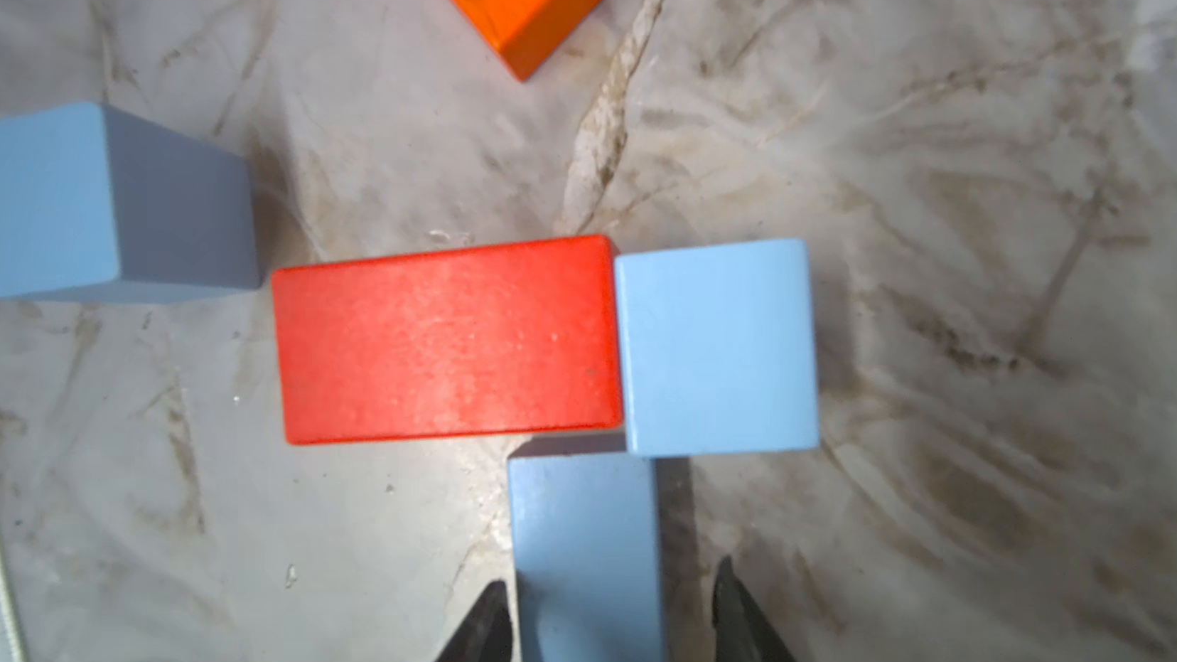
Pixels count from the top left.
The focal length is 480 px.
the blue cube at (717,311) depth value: 0.073 metres
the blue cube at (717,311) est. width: 0.029 metres
